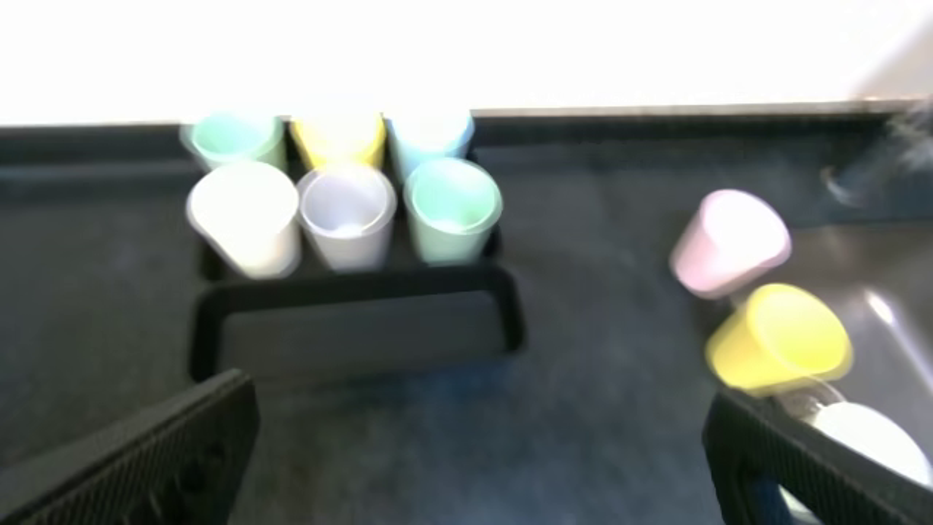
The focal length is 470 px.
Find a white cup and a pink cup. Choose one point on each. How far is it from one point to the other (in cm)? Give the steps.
White cup: pixel (244, 196), depth: about 38.8 cm
Pink cup: pixel (734, 245), depth: about 42.2 cm
Offset in the image plane: about 42.6 cm
Depth offset = 42.2 - 38.8 = 3.4 cm
Total distance = sqrt(offset in the image plane^2 + depth offset^2) = sqrt(42.6^2 + 3.4^2) = 42.7 cm
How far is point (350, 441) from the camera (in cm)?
36.9
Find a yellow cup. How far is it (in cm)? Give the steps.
Position in the image: (779, 334)
Opposite edges: (764, 287), (786, 386)
Size in the image = sqrt((786 - 764)^2 + (386 - 287)^2) = 101 px
Real size: about 8.2 cm
Distance from the camera = focal length * real size / size in the image = 470 * 8.2 / 101 = 38.2 cm
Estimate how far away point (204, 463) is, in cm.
8.9
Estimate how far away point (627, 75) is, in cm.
49.2
